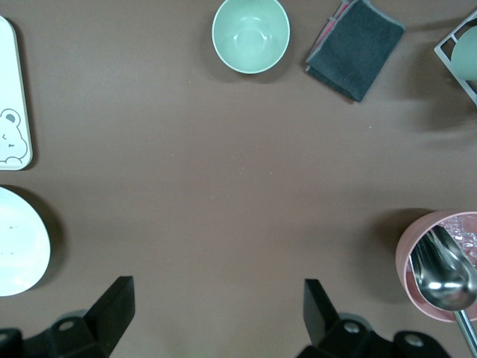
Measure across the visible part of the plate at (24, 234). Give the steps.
Real size ≈ 17.7 cm
Edges: (25, 201), (25, 290)
Size in pixels = 290 − 201 = 89 px
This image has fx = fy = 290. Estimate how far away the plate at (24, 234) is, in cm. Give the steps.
Depth = focal length × real size / size in pixels = 290 × 17.7 / 89 = 57.7 cm
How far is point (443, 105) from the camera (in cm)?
51.0
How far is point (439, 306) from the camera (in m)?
0.49
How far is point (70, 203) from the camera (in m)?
0.56
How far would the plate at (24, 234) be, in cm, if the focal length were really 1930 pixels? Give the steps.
Depth = focal length × real size / size in pixels = 1930 × 17.7 / 89 = 383.8 cm
